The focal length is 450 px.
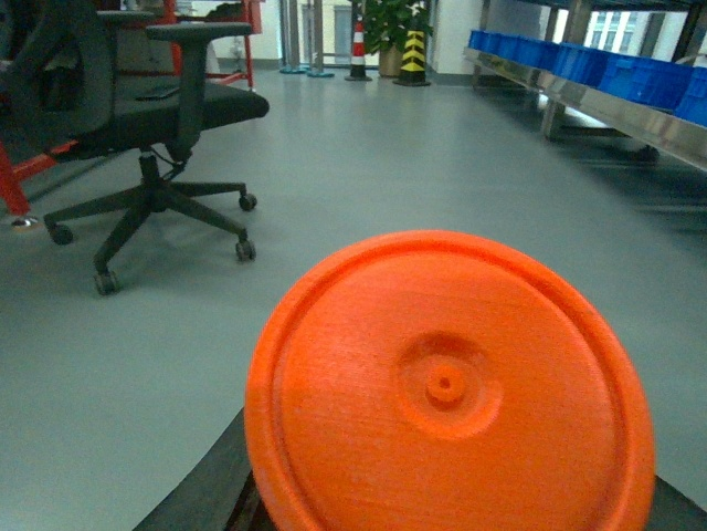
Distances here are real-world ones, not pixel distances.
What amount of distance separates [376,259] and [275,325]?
0.058 feet

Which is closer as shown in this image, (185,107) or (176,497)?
(176,497)

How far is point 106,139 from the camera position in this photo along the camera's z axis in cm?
102.1

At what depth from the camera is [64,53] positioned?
0.968 meters

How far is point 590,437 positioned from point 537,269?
2.5 cm

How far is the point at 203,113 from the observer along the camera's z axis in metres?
1.116

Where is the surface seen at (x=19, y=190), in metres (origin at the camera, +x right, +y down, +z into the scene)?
(-1.086, -0.266, 1.407)

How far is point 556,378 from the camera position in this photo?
6.4 cm

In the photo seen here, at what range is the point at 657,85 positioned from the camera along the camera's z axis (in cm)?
153.7

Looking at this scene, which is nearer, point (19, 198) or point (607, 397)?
point (607, 397)

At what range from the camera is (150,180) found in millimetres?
1325

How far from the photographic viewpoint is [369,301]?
6.6 centimetres

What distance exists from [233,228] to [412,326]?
1.279 metres

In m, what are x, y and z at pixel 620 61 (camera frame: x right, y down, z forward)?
(0.980, -0.810, 1.678)

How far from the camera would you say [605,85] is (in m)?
1.754

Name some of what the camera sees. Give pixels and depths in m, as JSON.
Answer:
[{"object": "round orange ribbed plastic disc", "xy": [447, 382], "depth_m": 0.065}]

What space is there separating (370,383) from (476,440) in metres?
0.017

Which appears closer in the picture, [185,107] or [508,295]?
[508,295]
